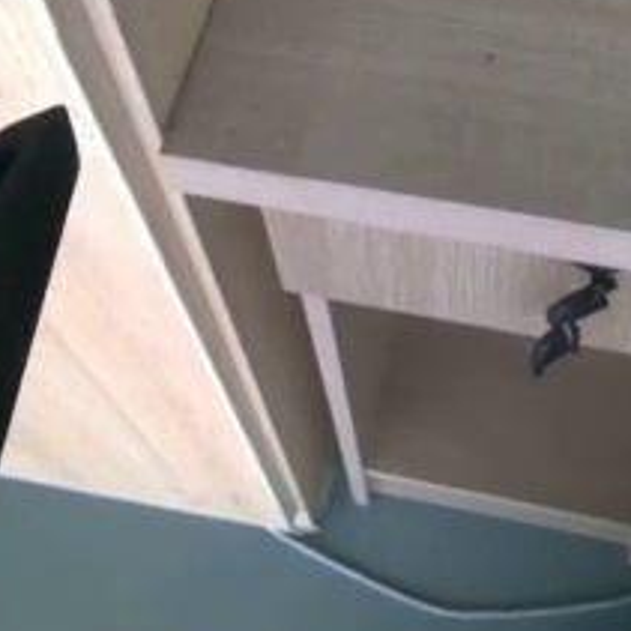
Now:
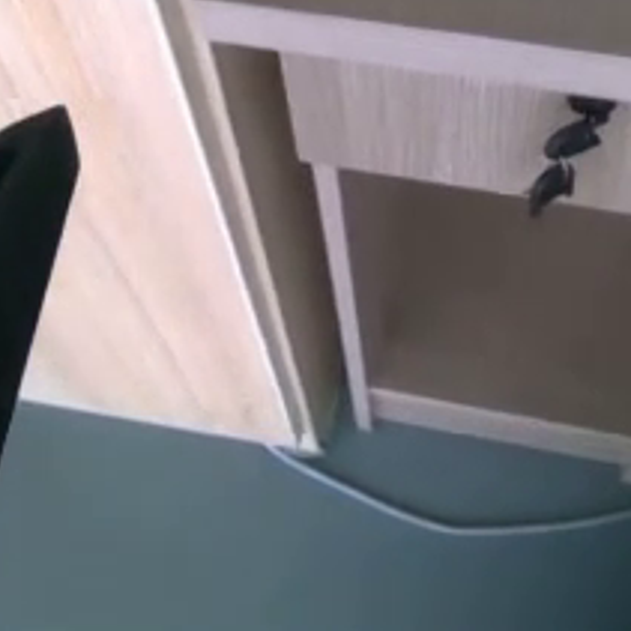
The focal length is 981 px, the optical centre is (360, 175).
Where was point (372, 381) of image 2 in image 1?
[368, 464]
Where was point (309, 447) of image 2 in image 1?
[302, 524]
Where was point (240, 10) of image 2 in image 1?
[213, 169]
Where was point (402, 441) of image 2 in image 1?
[400, 518]
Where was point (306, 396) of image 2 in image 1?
[297, 480]
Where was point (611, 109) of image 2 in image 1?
[618, 274]
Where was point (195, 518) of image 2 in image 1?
[186, 599]
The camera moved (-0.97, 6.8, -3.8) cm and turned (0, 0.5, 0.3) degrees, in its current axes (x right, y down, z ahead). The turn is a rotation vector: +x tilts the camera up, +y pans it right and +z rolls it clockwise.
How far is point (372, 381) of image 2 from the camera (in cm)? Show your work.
In image 1: (368, 464)
Lens distortion: small
Corrected for the turn = (368, 464) rotated by (0, -0.5, -0.3) degrees = (361, 464)
Disparity in y = 464 − 381 = 83 px
Pixels from centre = 464 − 175 = 289 px
Depth = (focal length × move down − pixels from centre × move ahead) ÷ disparity = (981 × 6.8 − 289 × (-3.8)) ÷ 83 = (6670.8 − (-1098.2)) ÷ 83 = 7769 ÷ 83 = 93.6 cm
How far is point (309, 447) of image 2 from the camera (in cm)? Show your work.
In image 1: (302, 524)
Lens distortion: small
Corrected for the turn = (302, 524) rotated by (0, -0.5, -0.3) degrees = (295, 525)
Disparity in y = 525 − 447 = 78 px
Pixels from centre = 525 − 175 = 350 px
Depth = (focal length × move down − pixels from centre × move ahead) ÷ disparity = (981 × 6.8 − 350 × (-3.8)) ÷ 78 = (6670.8 − (-1330)) ÷ 78 = 8000.8 ÷ 78 = 102.6 cm
